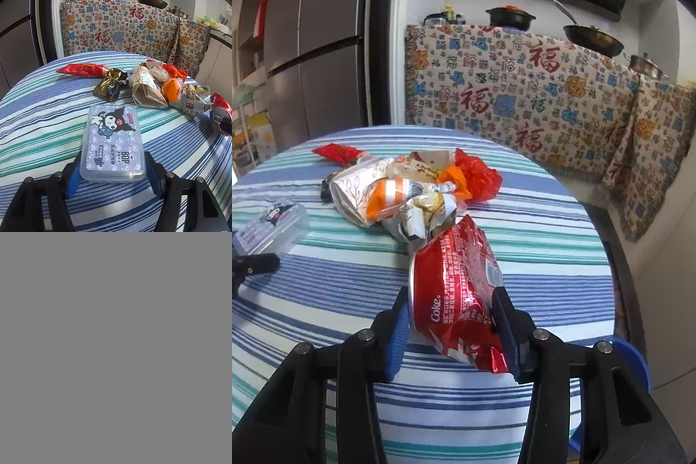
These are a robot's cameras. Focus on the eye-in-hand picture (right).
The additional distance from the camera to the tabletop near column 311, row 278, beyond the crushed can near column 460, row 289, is 5.5 cm.
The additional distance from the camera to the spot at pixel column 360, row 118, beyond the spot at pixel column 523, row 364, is 79.2 cm.
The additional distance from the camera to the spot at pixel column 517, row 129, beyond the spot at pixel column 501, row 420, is 72.3 cm.
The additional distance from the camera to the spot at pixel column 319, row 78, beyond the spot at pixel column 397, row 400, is 60.9 cm.
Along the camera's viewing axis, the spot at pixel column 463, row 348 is 9.8 cm out.
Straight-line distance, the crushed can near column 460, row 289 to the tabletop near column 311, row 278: 14.8 cm.
